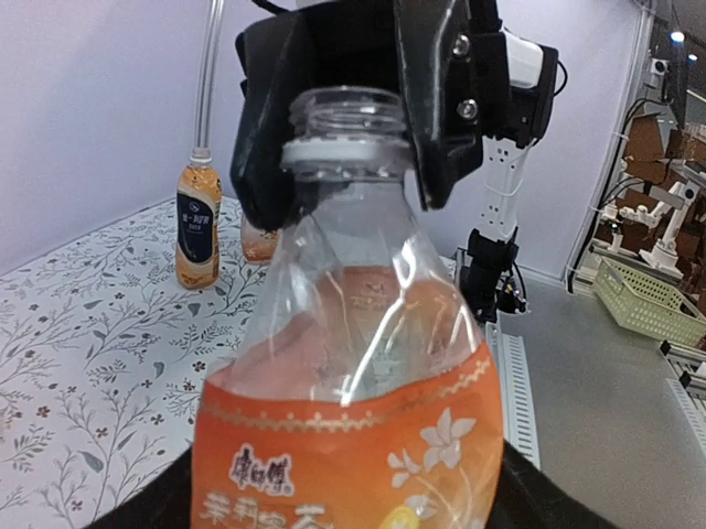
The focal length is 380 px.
Seen from the camera, point <374, 336> lies at a depth of 6.7 cm.
In camera coordinates, point <393, 115> has a depth of 7.8 cm.
Looking at the slim dark-labelled bottle seen at <198, 226> and point <543, 106>, the one further back is the slim dark-labelled bottle seen at <198, 226>.
Checking point <522, 306> against point <320, 206>, the farther from the camera turns out to be point <522, 306>.
distance from the slim dark-labelled bottle seen at <198, 226> to point <320, 206> is roughly 48.2 cm
The direct distance between point <393, 115> and point <533, 246> works out to 86.3 cm.
Point <533, 246> sits 82.7 cm from the camera.
Measured from the camera, point <386, 370> is 6.5 cm away.
